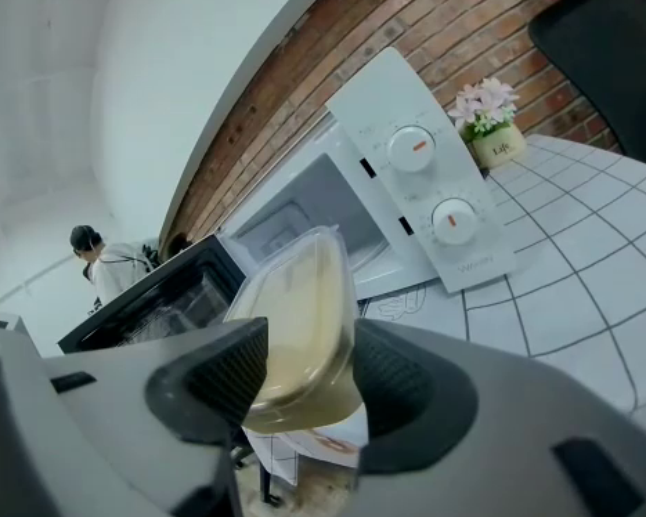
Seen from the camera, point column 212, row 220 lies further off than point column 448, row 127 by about 1.04 metres.
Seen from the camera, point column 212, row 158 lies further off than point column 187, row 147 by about 0.16 metres.
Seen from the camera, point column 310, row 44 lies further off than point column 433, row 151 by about 0.31 metres.
